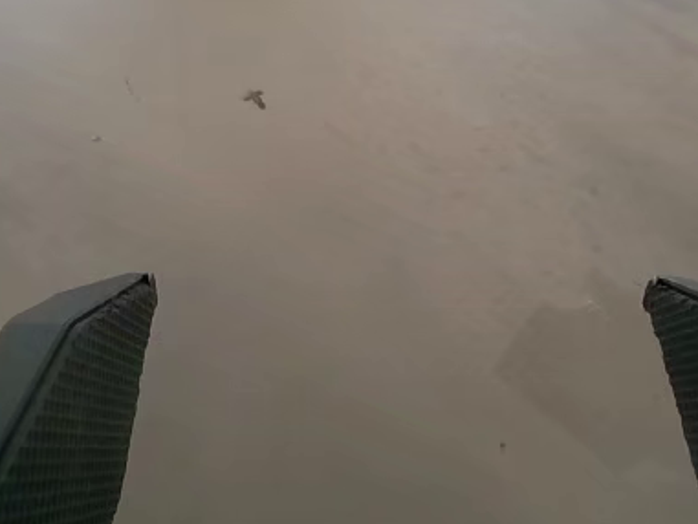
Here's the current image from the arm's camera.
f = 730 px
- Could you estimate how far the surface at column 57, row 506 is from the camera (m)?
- The surface at column 57, row 506 lies at roughly 0.067 metres from the camera.
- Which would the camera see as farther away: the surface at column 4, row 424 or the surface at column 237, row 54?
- Comparing how far the surface at column 4, row 424 and the surface at column 237, row 54 are from the camera, the farther is the surface at column 237, row 54.
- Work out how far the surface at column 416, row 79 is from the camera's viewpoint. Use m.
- The surface at column 416, row 79 has a depth from the camera of 0.243 metres.
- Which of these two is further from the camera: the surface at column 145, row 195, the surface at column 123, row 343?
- For the surface at column 145, row 195 versus the surface at column 123, row 343, the deeper object is the surface at column 145, row 195.
